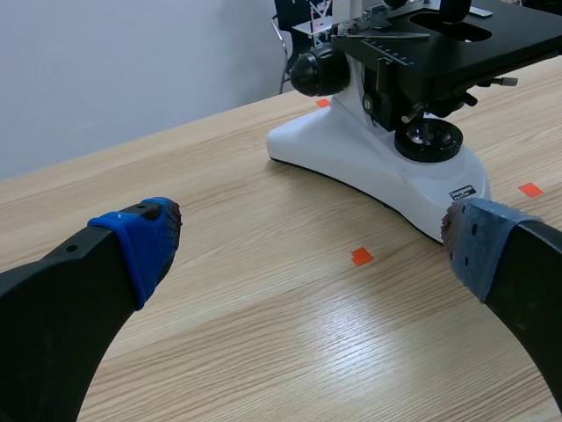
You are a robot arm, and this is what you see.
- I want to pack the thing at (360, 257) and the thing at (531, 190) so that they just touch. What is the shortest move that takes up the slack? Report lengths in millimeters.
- 196 millimeters
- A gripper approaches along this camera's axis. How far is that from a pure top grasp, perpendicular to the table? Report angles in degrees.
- 46 degrees
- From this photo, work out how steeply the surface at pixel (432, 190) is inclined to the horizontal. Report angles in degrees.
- 22 degrees
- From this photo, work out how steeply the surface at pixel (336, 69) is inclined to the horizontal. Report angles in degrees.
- 75 degrees
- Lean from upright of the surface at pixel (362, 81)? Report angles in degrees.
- 3 degrees
